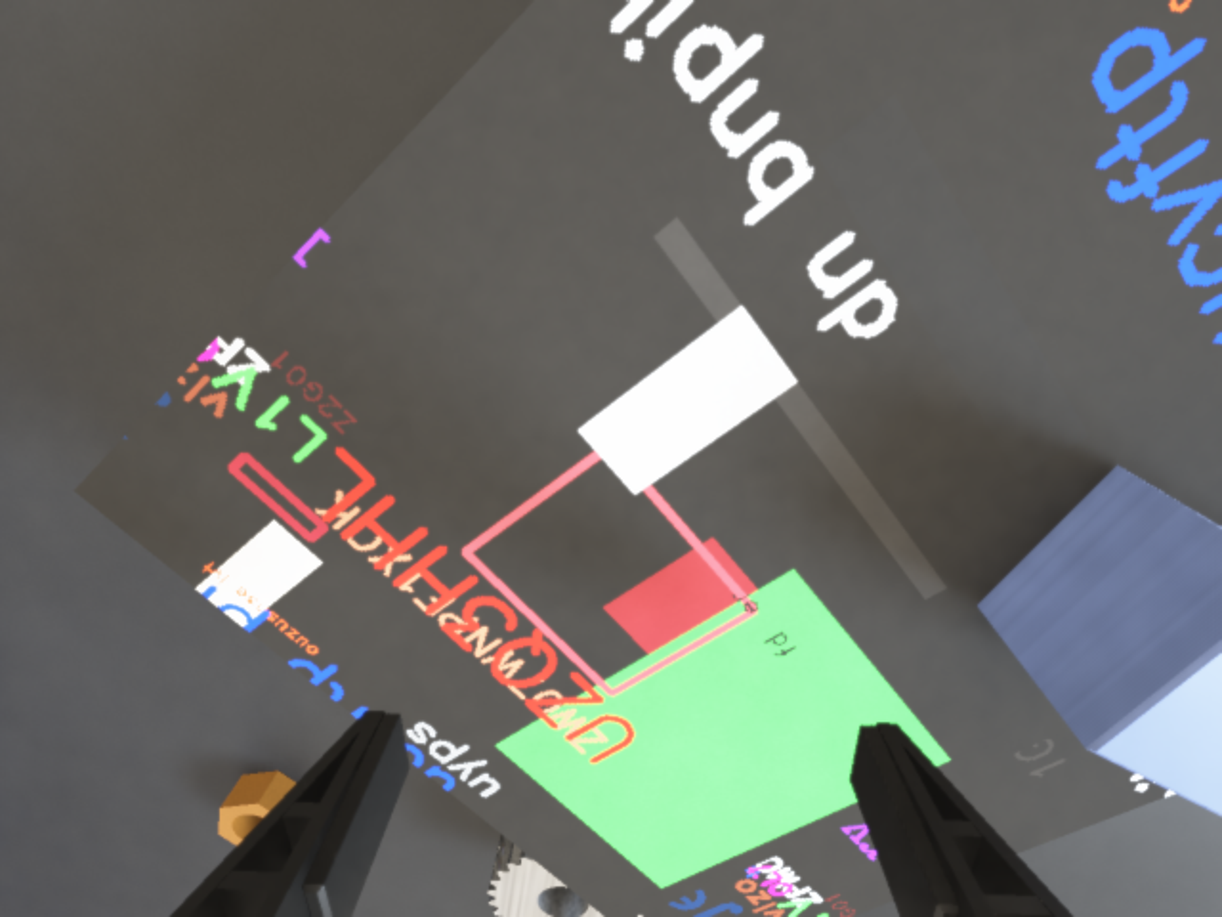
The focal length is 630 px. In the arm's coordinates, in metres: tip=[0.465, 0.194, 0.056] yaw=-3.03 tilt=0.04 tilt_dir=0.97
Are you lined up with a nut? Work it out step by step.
Nut: at (251, 799)
Spot straight below the gripper: (631, 637)
Gap right in the picture ≈ -0.099 m
Gap up in the picture ≈ -0.078 m
Picture right, in the arm's axes = (cos(yaw), sin(yaw)) = (cos(-3.03), sin(-3.03)) = (-0.994, -0.111)
Picture up, in the arm's axes = (-sin(yaw), cos(yaw)) = (0.111, -0.994)
Move = gap right × picture right + gap up × picture up = -0.099 × (-0.994, -0.111) + (-0.078) × (0.111, -0.994) = (0.090, 0.089) m
Target = tip + move = (0.465, 0.194) + (0.090, 0.089) = (0.555, 0.283) m
Distance to move = √(0.090² + 0.089²) = 0.127 m
Lined up (within 0.02 m)? 0.127 ≥ 0.02, so no
